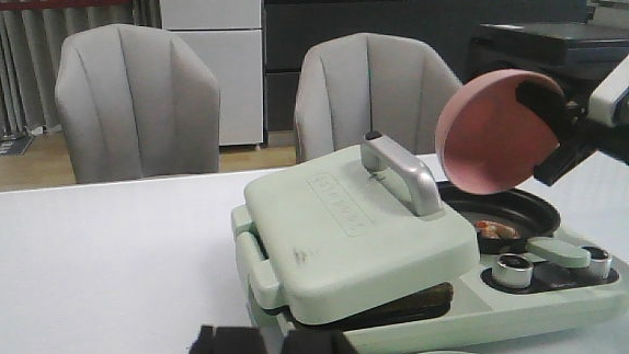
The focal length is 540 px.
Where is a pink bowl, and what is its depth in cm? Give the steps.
Position in the image: (491, 139)
Edges: (490, 193), (504, 70)
Apparent size = sqrt((504 - 490)^2 + (193 - 70)^2) = 124 px
True size ≈ 12.4 cm
Distance from the camera = focal length * true size / apparent size = 540 * 12.4 / 124 = 54.0 cm
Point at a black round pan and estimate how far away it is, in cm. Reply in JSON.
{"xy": [517, 208], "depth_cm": 64.5}
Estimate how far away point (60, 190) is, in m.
0.88
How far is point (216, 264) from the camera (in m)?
0.66
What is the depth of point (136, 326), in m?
0.55
